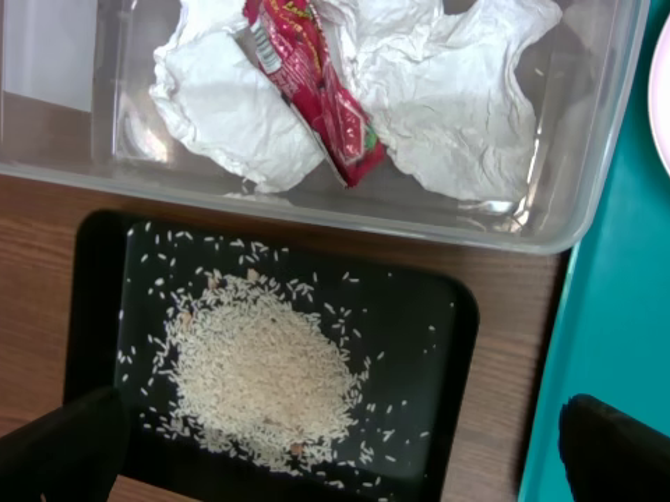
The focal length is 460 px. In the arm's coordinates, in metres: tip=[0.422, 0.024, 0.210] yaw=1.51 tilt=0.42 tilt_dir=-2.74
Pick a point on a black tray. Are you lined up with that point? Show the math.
Black tray: pixel (411, 300)
Where the gripper would land: (407, 279)
Offset right in the picture: about 0.002 m
Offset up in the picture: about -0.014 m
Picture right, in the arm's axes = (cos(yaw), sin(yaw)) = (cos(1.51), sin(1.51)) = (0.061, 0.998)
Picture up, in the arm's axes = (-sin(yaw), cos(yaw)) = (-0.998, 0.061)
Move = offset right * picture right + offset up * picture up = 0.002 * (0.061, 0.998) + (-0.014) * (-0.998, 0.061) = (0.014, 0.001) m
Target = tip + move = (0.422, 0.024) + (0.014, 0.001) = (0.436, 0.025) m
Length of the move = sqrt(0.014^2 + 0.001^2) = 0.014 m
Lined up (within 0.02 m)? 0.014 < 0.02, so yes
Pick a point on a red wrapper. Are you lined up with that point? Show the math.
Red wrapper: pixel (291, 41)
Where the gripper would land: (407, 279)
Offset right in the picture: about -0.070 m
Offset up in the picture: about 0.145 m
Picture right, in the arm's axes = (cos(yaw), sin(yaw)) = (cos(1.51), sin(1.51)) = (0.061, 0.998)
Picture up, in the arm's axes = (-sin(yaw), cos(yaw)) = (-0.998, 0.061)
Move = offset right * picture right + offset up * picture up = -0.070 * (0.061, 0.998) + 0.145 * (-0.998, 0.061) = (-0.149, -0.061) m
Target = tip + move = (0.422, 0.024) + (-0.149, -0.061) = (0.273, -0.037) m
Length of the move = sqrt((-0.149)^2 + (-0.061)^2) = 0.161 m
Lined up (within 0.02 m)? 0.161 >= 0.02, so no
